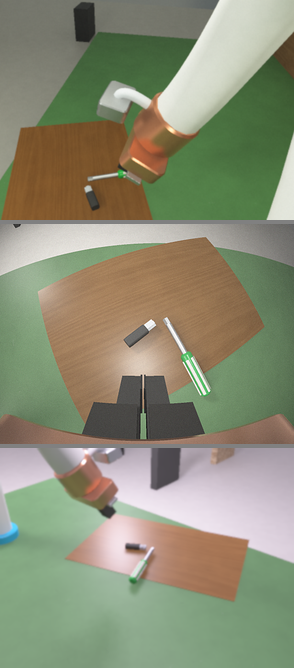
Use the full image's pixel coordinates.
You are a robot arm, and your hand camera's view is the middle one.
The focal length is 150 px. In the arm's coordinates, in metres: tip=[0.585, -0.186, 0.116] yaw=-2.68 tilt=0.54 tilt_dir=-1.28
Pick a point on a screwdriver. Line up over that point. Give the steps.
Screwdriver: pixel (190, 363)
Going straight down, the gripper lands at: (135, 378)
Error right in the image ~ 0.077 m
Error up in the image ~ 0.021 m
Image right, in the arm's axes = (cos(yaw), sin(yaw)) = (cos(-2.68), sin(-2.68)) = (-0.895, -0.445)
Image up, in the arm's axes = (-sin(yaw), cos(yaw)) = (0.445, -0.895)
Move = error right * image right + error up * image up = 0.077 * (-0.895, -0.445) + 0.021 * (0.445, -0.895) = (-0.060, -0.053) m
New position = tip + move = (0.585, -0.186) + (-0.060, -0.053) = (0.525, -0.239) m
Length of the move = sqrt((-0.060)**2 + (-0.053)**2) = 0.080 m
Lined up before moving (within 0.02 m)? 0.080 >= 0.02, so no
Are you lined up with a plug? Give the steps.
Plug: pixel (139, 333)
Going straight down, the gripper lands at: (135, 378)
Error right in the image ~ 0.006 m
Error up in the image ~ 0.063 m
Image right, in the arm's axes = (cos(yaw), sin(yaw)) = (cos(-2.68), sin(-2.68)) = (-0.895, -0.445)
Image up, in the arm's axes = (-sin(yaw), cos(yaw)) = (0.445, -0.895)
Move = error right * image right + error up * image up = 0.006 * (-0.895, -0.445) + 0.063 * (0.445, -0.895) = (0.023, -0.059) m
New position = tip + move = (0.585, -0.186) + (0.023, -0.059) = (0.608, -0.245) m
Length of the move = sqrt(0.023**2 + (-0.059)**2) = 0.063 m
Lined up (within 0.02 m)? 0.063 >= 0.02, so no
